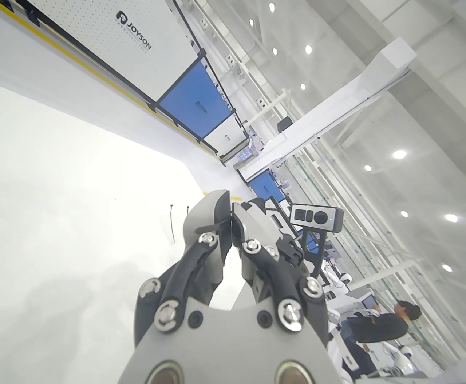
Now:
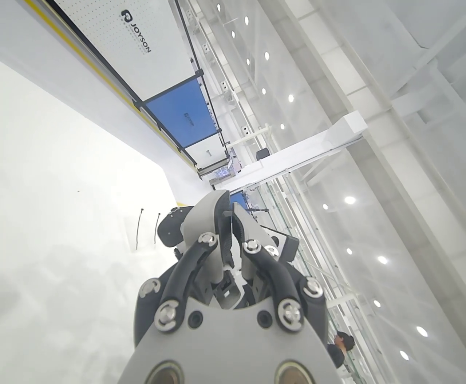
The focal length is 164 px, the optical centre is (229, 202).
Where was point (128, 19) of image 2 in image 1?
[123, 20]
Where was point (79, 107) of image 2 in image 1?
[102, 122]
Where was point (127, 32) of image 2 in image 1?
[126, 34]
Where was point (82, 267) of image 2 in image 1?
[129, 265]
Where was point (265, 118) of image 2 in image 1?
[281, 82]
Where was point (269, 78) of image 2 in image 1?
[279, 34]
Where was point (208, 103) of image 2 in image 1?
[217, 85]
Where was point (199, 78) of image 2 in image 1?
[203, 59]
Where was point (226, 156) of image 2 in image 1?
[245, 136]
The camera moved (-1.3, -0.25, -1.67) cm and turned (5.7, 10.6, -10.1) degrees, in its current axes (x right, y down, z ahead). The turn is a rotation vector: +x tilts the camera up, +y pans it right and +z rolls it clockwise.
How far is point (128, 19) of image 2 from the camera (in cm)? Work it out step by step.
In image 1: (123, 20)
Lens distortion: too large to triangulate
Estimated depth ≈ 129.3 cm
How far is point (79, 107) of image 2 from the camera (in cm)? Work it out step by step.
In image 1: (102, 122)
Lens distortion: small
Corrected for the turn = (102, 122) rotated by (-5.7, -10.6, 10.1) degrees = (72, 104)
Parallax in x = 72 − 79 = -7 px, too small to triangulate
Estimated depth ≈ 111.2 cm
